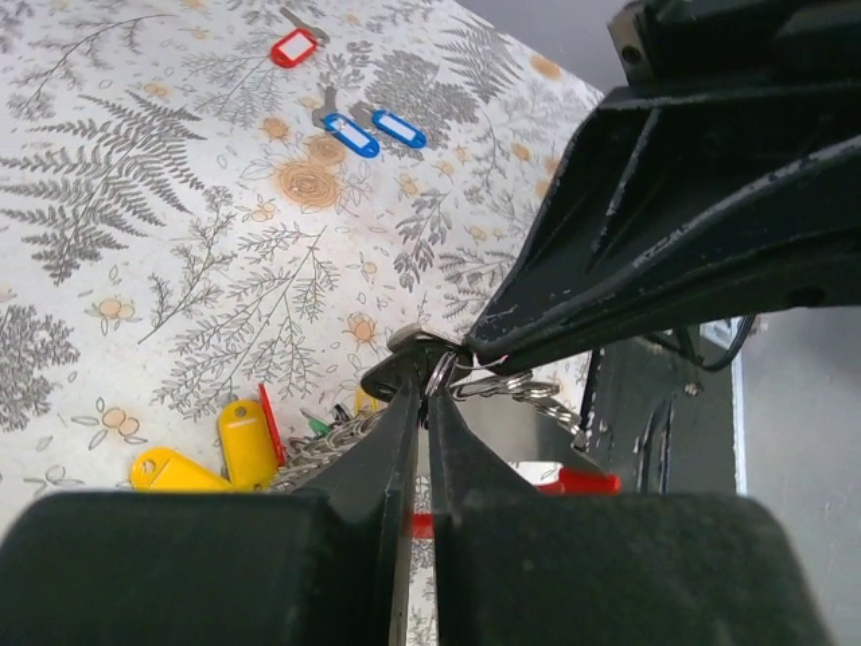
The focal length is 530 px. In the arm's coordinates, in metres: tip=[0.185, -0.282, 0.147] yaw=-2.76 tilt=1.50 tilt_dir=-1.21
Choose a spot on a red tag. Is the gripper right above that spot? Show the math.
Red tag: pixel (297, 46)
Where the gripper would land: (325, 518)
Offset right in the picture ≈ -0.072 m
Offset up in the picture ≈ 0.364 m
Picture right, in the arm's axes = (cos(yaw), sin(yaw)) = (cos(-2.76), sin(-2.76)) = (-0.928, -0.372)
Picture up, in the arm's axes = (-sin(yaw), cos(yaw)) = (0.372, -0.928)
Move = offset right × picture right + offset up × picture up = -0.072 × (-0.928, -0.372) + 0.364 × (0.372, -0.928) = (0.202, -0.311) m
New position = tip + move = (0.185, -0.282) + (0.202, -0.311) = (0.387, -0.593) m
Length of the move = √(0.202² + (-0.311)²) = 0.371 m
Lined up (within 0.02 m)? 0.371 ≥ 0.02, so no
